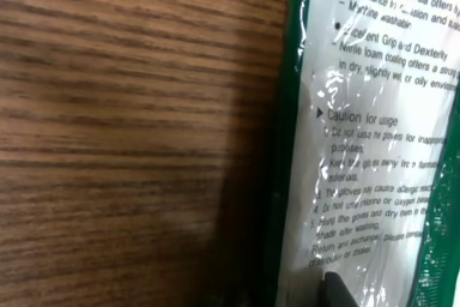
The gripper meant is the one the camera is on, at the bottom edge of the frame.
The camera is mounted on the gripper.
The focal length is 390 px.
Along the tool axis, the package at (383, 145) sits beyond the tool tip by 0.02 m.
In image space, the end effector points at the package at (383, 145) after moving up.
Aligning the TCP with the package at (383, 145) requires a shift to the right.
